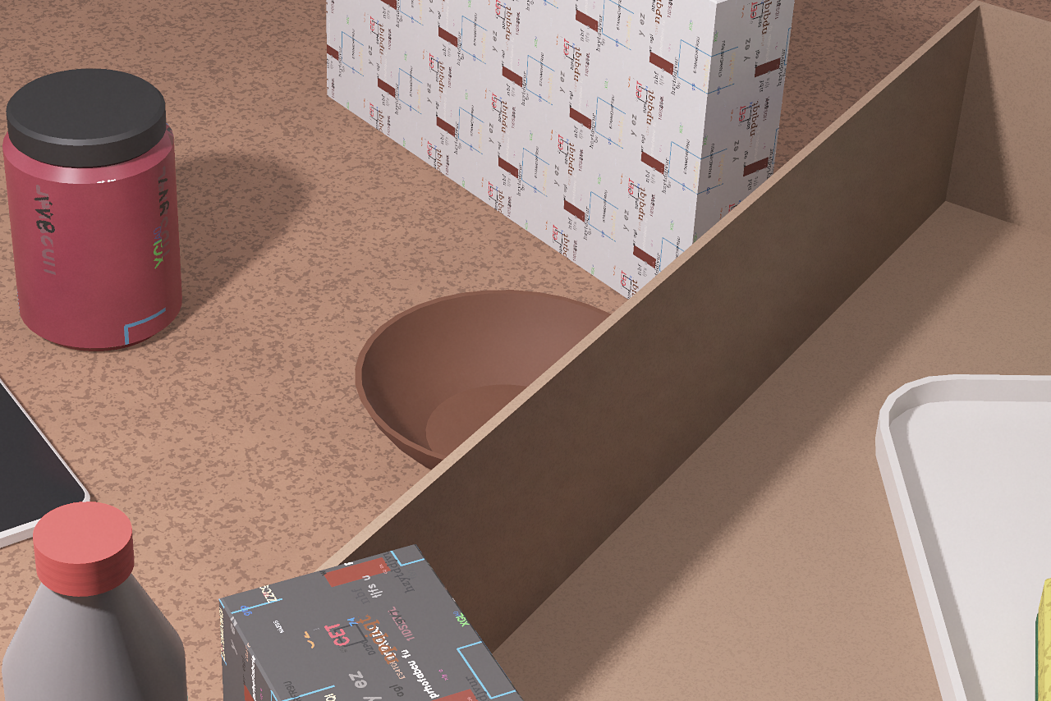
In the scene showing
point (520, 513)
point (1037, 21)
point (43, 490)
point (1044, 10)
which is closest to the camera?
point (520, 513)

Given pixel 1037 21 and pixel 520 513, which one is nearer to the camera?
pixel 520 513

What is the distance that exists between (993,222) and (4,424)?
1.746ft

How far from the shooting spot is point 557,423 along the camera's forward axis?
88.2cm

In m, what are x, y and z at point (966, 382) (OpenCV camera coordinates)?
(0.207, 0.015, 1.054)

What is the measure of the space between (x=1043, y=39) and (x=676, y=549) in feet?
1.182

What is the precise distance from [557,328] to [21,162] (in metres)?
0.259

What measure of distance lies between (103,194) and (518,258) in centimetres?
23.5

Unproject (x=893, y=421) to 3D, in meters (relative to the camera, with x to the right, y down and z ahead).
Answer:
(0.171, 0.033, 1.044)

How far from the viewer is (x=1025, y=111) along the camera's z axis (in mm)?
1166

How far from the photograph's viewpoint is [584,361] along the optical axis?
2.900ft

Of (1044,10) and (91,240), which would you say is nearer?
(91,240)

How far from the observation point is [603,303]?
1.126 meters

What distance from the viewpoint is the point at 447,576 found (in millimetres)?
845

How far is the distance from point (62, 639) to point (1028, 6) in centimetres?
92.5

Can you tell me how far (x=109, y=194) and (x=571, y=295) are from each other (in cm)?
24.4

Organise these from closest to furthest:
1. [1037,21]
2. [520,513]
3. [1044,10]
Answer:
[520,513] < [1037,21] < [1044,10]

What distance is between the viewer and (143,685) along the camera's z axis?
2.301 feet

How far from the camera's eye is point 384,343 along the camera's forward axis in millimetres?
1033

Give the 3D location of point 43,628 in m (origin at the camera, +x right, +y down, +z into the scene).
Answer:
(-0.149, 0.086, 0.694)

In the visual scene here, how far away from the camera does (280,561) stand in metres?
0.952

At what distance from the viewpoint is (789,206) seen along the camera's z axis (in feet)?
3.341

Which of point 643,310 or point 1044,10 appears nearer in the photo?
point 643,310
